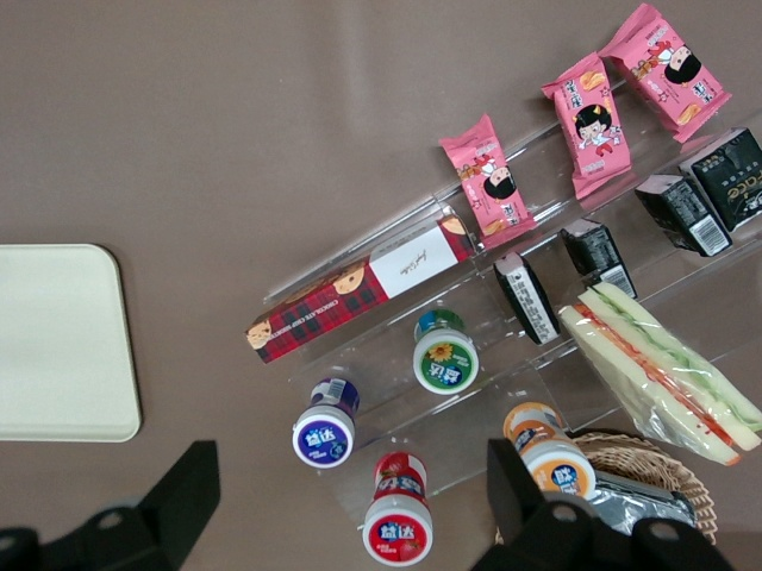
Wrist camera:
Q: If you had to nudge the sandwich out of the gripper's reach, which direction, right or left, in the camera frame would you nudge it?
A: right
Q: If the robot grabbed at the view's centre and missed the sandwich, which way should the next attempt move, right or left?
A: right
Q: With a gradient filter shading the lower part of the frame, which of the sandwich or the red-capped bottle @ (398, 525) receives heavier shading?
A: the red-capped bottle
